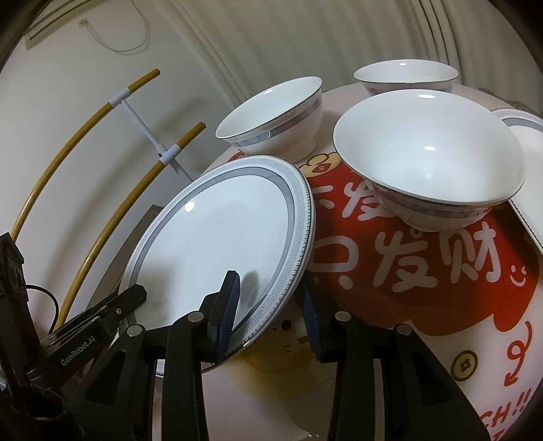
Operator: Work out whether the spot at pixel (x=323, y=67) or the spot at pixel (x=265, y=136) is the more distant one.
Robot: spot at pixel (x=323, y=67)
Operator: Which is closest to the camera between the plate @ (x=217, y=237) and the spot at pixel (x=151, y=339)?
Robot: spot at pixel (x=151, y=339)
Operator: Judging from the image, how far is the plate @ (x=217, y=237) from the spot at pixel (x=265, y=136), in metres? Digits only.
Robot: 0.096
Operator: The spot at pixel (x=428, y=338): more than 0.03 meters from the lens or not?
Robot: yes
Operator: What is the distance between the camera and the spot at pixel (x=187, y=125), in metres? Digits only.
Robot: 1.354
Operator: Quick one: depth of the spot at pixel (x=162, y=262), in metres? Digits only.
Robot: 0.175
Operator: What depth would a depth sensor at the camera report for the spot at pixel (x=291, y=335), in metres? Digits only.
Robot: 0.110
